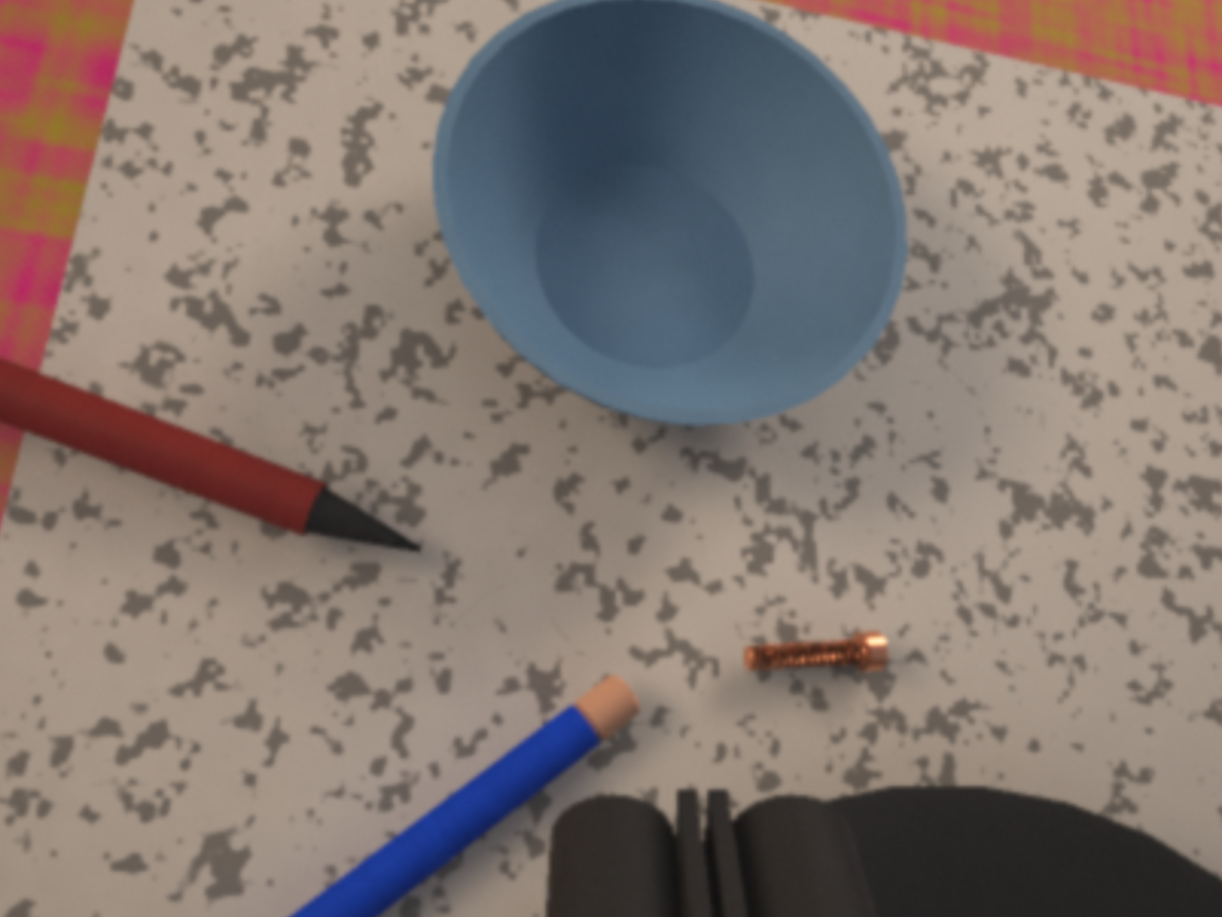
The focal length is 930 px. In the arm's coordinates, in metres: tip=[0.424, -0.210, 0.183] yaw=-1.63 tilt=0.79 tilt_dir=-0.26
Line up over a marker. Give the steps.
Marker: pixel (92, 424)
Spot straight below the gripper: (546, 812)
Offset right in the picture ~ -0.097 m
Offset up in the picture ~ 0.077 m
Picture right, in the arm's axes = (cos(yaw), sin(yaw)) = (cos(-1.63), sin(-1.63)) = (-0.059, -0.998)
Picture up, in the arm's axes = (-sin(yaw), cos(yaw)) = (0.998, -0.059)
Move = offset right * picture right + offset up * picture up = -0.097 * (-0.059, -0.998) + 0.077 * (0.998, -0.059) = (0.083, 0.092) m
New position = tip + move = (0.424, -0.210) + (0.083, 0.092) = (0.507, -0.118) m
Length of the move = sqrt(0.083**2 + 0.092**2) = 0.124 m
Lined up before the move (within 0.02 m)? 0.124 >= 0.02, so no
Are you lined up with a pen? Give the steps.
Pen: pixel (391, 872)
Spot straight below the gripper: (546, 812)
Offset right in the picture ~ -0.031 m
Offset up in the picture ~ -0.010 m
Picture right, in the arm's axes = (cos(yaw), sin(yaw)) = (cos(-1.63), sin(-1.63)) = (-0.059, -0.998)
Picture up, in the arm's axes = (-sin(yaw), cos(yaw)) = (0.998, -0.059)
Move = offset right * picture right + offset up * picture up = -0.031 * (-0.059, -0.998) + (-0.010) * (0.998, -0.059) = (-0.008, 0.032) m
New position = tip + move = (0.424, -0.210) + (-0.008, 0.032) = (0.416, -0.178) m
Length of the move = sqrt((-0.008)**2 + 0.032**2) = 0.033 m
Lined up (within 0.02 m)? 0.033 >= 0.02, so no
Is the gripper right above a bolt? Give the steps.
Bolt: pixel (821, 653)
Spot straight below the gripper: (546, 812)
Offset right in the picture ~ 0.062 m
Offset up in the picture ~ 0.035 m
Picture right, in the arm's axes = (cos(yaw), sin(yaw)) = (cos(-1.63), sin(-1.63)) = (-0.059, -0.998)
Picture up, in the arm's axes = (-sin(yaw), cos(yaw)) = (0.998, -0.059)
Move = offset right * picture right + offset up * picture up = 0.062 * (-0.059, -0.998) + 0.035 * (0.998, -0.059) = (0.031, -0.064) m
New position = tip + move = (0.424, -0.210) + (0.031, -0.064) = (0.455, -0.274) m
Length of the move = sqrt(0.031**2 + (-0.064)**2) = 0.071 m
Lined up (within 0.02 m)? 0.071 >= 0.02, so no
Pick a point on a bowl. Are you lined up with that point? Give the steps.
Bowl: pixel (668, 205)
Spot straight below the gripper: (546, 812)
Offset right in the picture ~ 0.029 m
Offset up in the picture ~ 0.150 m
Picture right, in the arm's axes = (cos(yaw), sin(yaw)) = (cos(-1.63), sin(-1.63)) = (-0.059, -0.998)
Picture up, in the arm's axes = (-sin(yaw), cos(yaw)) = (0.998, -0.059)
Move = offset right * picture right + offset up * picture up = 0.029 * (-0.059, -0.998) + 0.150 * (0.998, -0.059) = (0.148, -0.038) m
New position = tip + move = (0.424, -0.210) + (0.148, -0.038) = (0.572, -0.248) m
Length of the move = sqrt(0.148**2 + (-0.038)**2) = 0.153 m
Lined up (within 0.02 m)? 0.153 >= 0.02, so no
